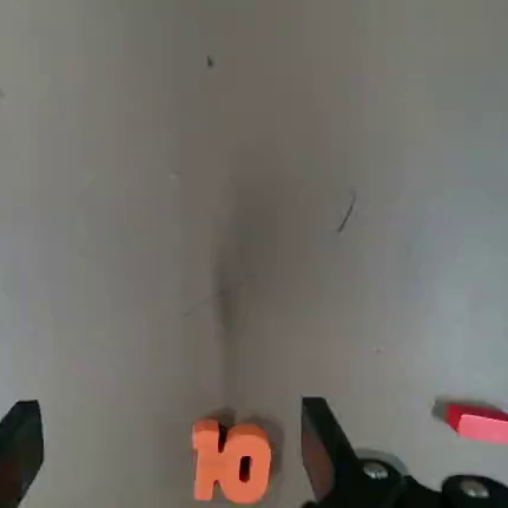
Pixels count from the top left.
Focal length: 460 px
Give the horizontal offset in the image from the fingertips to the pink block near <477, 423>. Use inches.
Right by 5.6 in
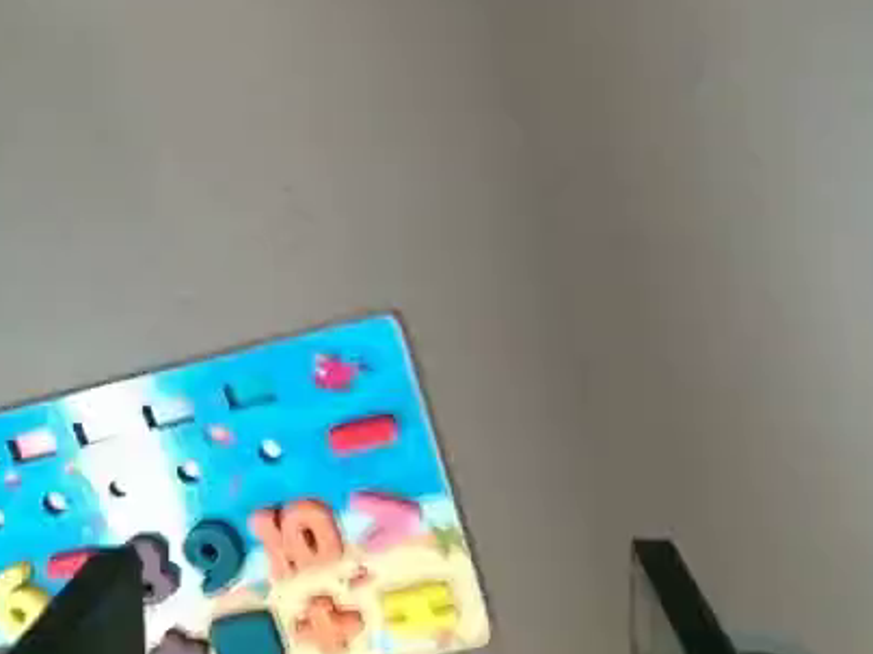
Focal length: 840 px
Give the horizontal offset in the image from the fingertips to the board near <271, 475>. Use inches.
Left by 3.0 in
